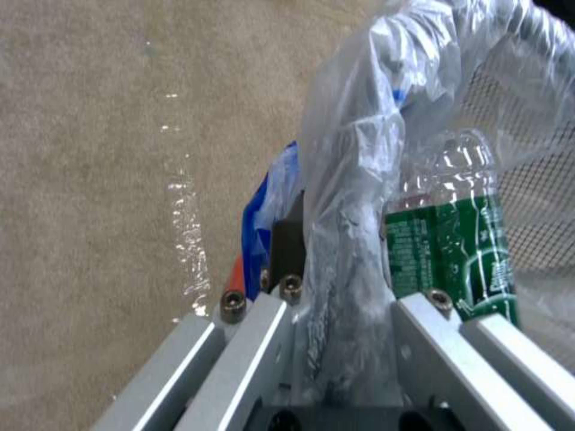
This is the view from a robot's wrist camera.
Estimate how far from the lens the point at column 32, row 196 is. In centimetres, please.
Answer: 38.6 cm
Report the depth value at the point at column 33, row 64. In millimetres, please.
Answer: 447 mm
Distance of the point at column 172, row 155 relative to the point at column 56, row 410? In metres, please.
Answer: 0.298 m
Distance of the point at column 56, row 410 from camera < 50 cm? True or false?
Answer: True
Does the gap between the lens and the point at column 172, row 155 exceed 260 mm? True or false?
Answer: True
